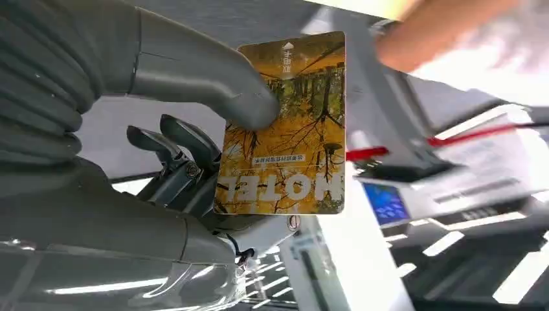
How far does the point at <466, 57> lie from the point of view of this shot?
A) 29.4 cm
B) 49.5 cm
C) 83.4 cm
B

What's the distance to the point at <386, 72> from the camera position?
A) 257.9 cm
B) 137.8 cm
B

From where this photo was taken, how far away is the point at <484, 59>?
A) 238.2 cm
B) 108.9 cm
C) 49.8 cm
C

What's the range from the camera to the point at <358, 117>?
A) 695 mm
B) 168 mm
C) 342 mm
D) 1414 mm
D

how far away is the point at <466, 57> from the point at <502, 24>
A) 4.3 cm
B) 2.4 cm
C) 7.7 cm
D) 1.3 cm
C

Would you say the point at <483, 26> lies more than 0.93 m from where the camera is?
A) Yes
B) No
B

